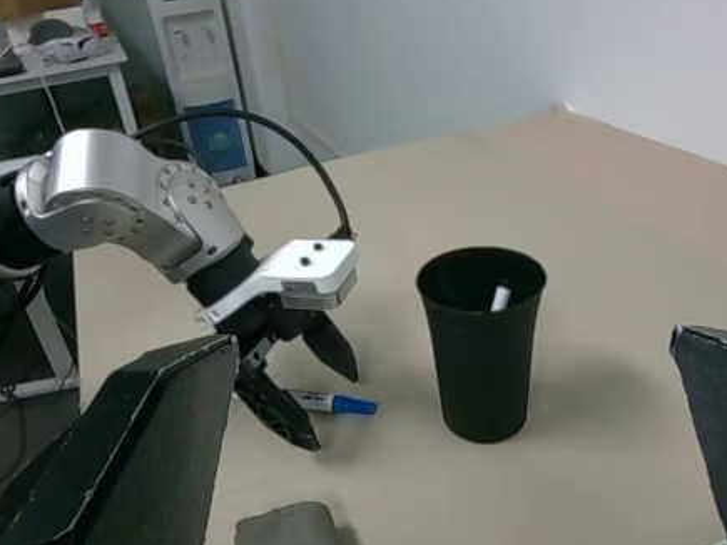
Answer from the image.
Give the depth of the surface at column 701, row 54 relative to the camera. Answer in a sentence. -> I'd estimate 76.3 centimetres.
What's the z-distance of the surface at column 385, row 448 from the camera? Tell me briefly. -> Around 44.0 centimetres.
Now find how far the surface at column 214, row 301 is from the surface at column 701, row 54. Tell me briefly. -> Around 65.4 centimetres, point to point.
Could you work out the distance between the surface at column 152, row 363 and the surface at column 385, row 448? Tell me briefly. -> About 37.7 centimetres apart.
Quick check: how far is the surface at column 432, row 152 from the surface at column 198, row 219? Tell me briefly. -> approx 54.9 centimetres
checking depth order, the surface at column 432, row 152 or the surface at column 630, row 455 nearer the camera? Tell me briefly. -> The surface at column 630, row 455, I think.
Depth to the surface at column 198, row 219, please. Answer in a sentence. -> It's 41.6 centimetres away.
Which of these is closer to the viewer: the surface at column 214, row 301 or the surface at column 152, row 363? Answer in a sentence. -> It looks like the surface at column 152, row 363 is nearer.
